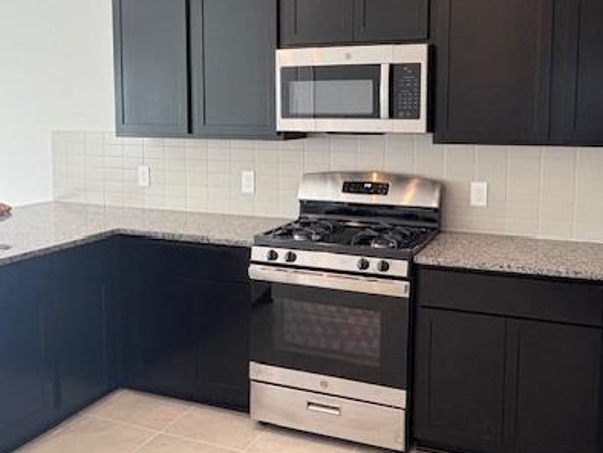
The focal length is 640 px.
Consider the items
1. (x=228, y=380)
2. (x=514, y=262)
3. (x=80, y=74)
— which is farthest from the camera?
(x=80, y=74)

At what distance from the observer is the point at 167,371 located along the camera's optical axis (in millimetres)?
3379

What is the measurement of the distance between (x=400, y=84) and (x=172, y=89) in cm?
126

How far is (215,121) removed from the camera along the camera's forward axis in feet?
10.8

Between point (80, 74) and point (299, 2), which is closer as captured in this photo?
point (299, 2)

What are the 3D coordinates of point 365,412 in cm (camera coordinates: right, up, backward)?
(28, -81, -290)

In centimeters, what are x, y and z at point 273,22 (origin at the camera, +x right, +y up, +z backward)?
(-14, 100, -307)

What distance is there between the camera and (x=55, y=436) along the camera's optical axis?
3096mm

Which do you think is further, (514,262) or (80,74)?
(80,74)

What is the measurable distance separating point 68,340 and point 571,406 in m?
2.27

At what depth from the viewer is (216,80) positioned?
3.26 metres

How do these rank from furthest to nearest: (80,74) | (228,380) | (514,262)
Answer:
(80,74) > (228,380) > (514,262)

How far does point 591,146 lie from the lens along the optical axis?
2.62 metres

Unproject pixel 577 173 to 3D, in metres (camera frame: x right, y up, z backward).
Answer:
(1.28, 0.25, -2.95)

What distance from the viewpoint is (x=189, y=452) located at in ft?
9.70

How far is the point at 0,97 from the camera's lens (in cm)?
427

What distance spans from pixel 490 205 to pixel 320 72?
105cm

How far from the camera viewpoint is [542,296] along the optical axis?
2.55 metres

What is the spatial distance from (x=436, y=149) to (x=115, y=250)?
5.71 feet

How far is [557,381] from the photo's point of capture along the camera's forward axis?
102 inches

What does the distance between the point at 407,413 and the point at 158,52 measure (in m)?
2.18

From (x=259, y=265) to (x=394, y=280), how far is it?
64 centimetres

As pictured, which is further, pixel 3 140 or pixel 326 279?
pixel 3 140
